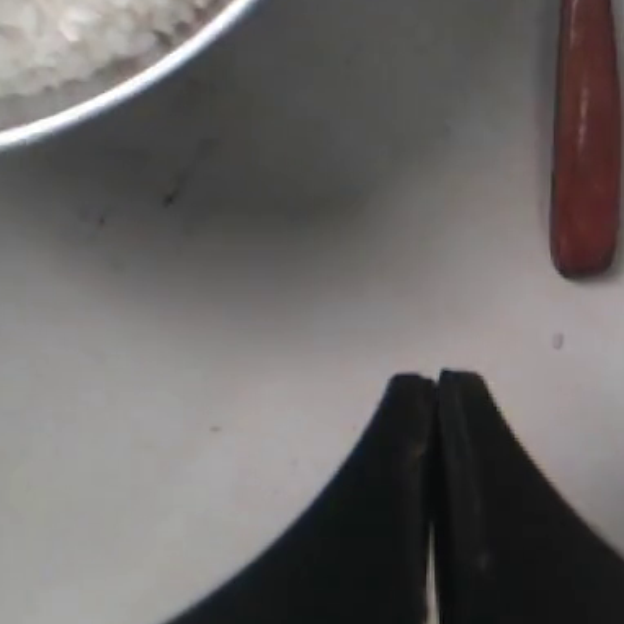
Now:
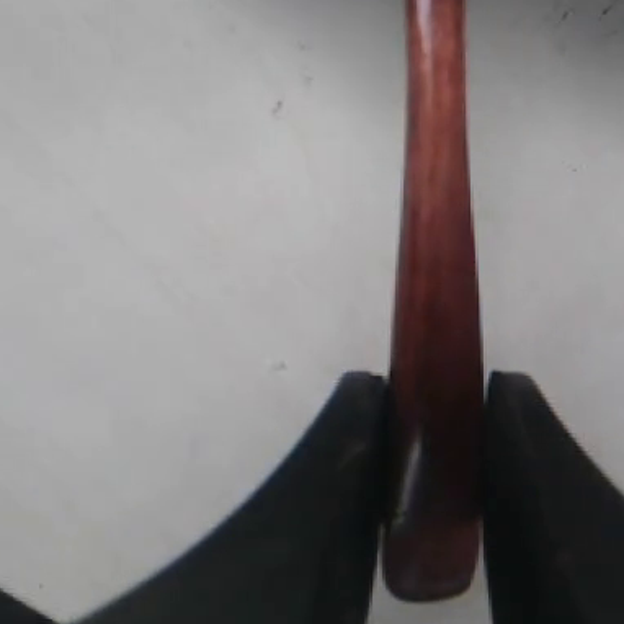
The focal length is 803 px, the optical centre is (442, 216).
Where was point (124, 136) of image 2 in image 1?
out of view
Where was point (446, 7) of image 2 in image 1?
moved
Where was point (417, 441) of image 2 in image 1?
moved
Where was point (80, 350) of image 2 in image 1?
out of view
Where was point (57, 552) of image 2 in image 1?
out of view
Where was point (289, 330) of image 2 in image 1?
out of view
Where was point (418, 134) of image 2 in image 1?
moved
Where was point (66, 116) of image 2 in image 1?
out of view
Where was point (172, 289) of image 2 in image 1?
out of view
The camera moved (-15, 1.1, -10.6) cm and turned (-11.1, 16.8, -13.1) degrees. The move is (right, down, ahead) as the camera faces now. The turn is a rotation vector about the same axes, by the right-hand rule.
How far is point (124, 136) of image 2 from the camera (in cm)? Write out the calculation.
In image 1: out of view, so can't triangulate
Depth by eye ≈ 20.8 cm
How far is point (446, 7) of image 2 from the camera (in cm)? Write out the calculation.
In image 1: it moved, so can't triangulate
Depth by eye ≈ 11.0 cm
